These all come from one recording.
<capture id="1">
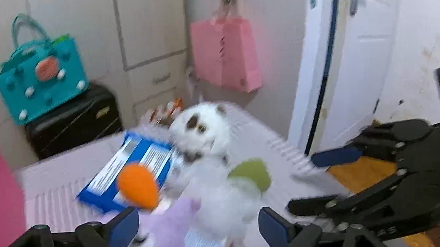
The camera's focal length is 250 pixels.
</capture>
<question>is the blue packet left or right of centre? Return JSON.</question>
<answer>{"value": "left"}</answer>
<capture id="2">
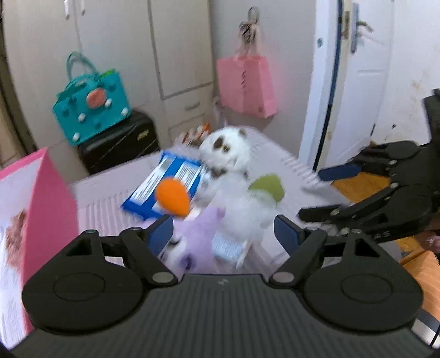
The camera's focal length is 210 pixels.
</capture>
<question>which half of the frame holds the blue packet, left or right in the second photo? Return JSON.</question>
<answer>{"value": "left"}</answer>
